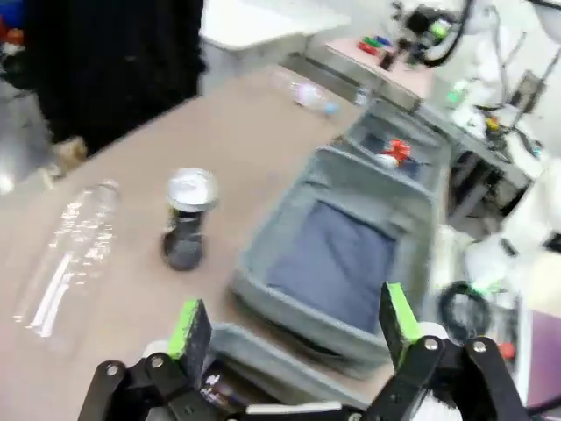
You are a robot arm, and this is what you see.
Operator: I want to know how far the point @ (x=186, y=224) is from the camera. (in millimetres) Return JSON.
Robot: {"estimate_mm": 328}
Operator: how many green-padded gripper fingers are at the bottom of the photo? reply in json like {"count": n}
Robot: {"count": 2}
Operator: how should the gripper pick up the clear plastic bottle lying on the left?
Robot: gently, across its middle, without crushing it
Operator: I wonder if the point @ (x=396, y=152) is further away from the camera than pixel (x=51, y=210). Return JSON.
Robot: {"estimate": true}
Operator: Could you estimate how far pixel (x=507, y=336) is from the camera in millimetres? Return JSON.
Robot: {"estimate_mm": 629}
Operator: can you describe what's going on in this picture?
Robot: a gripper with black fingers and bright green pads is held over a light brown table. there are grey bins on the table, along with some drink containers. other robotic equipment and a cluttered work area show up blurry in the background.
